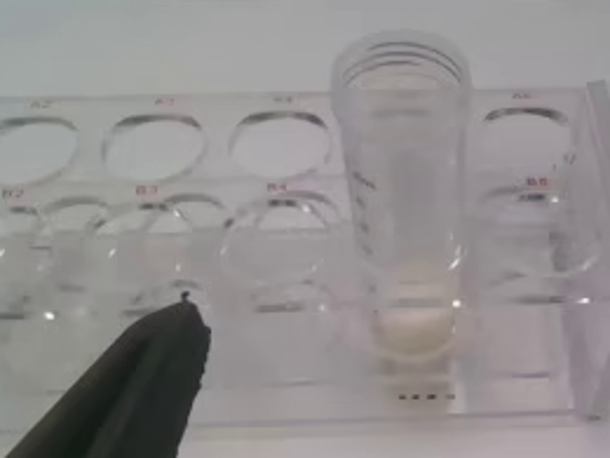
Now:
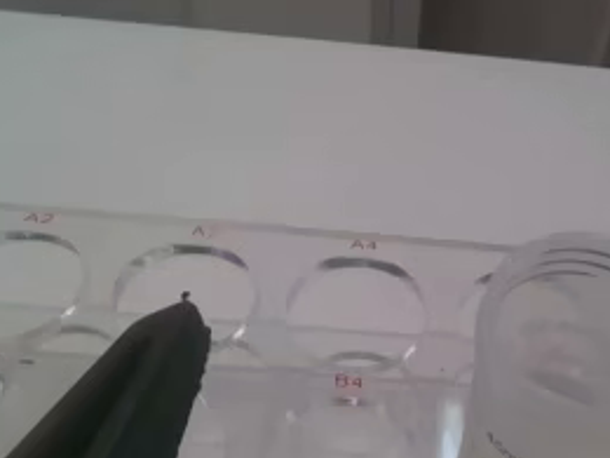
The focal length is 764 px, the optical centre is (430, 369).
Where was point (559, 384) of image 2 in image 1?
[387, 129]
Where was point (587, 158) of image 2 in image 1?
[488, 49]
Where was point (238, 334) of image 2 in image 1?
[196, 171]
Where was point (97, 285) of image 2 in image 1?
[88, 153]
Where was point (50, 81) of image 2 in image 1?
[33, 31]
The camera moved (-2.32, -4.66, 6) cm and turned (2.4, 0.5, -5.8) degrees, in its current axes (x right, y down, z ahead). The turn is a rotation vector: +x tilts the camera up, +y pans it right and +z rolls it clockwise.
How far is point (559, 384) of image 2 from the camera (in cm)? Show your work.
Match in image 1: (387, 129)
Lens distortion: small
Without the rotation = (387, 129) rotated by (-2.4, -0.5, 5.8) degrees = (403, 160)
Disparity in y = 160 - 384 = -224 px
Pixels from centre = 160 - 369 = -209 px
Depth = (focal length * move down - pixels from centre * move ahead) / disparity = (764 * (-4.66) - (-209) * 6) / (-224) = (-3560.24 - (-1254)) / (-224) = -2306.24 / (-224) = 10.3 cm
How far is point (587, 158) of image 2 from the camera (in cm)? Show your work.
Match in image 1: (488, 49)
Lens distortion: small
Without the rotation = (488, 49) rotated by (-2.4, -0.5, 5.8) degrees = (510, 93)
Disparity in x = 510 - 587 = -77 px
Pixels from centre = 510 - 430 = 80 px
Depth = (focal length * move right - pixels from centre * move ahead) / disparity = (764 * (-2.32) - 80 * 6) / (-77) = (-1772.48 - 480) / (-77) = -2252.48 / (-77) = 29.3 cm
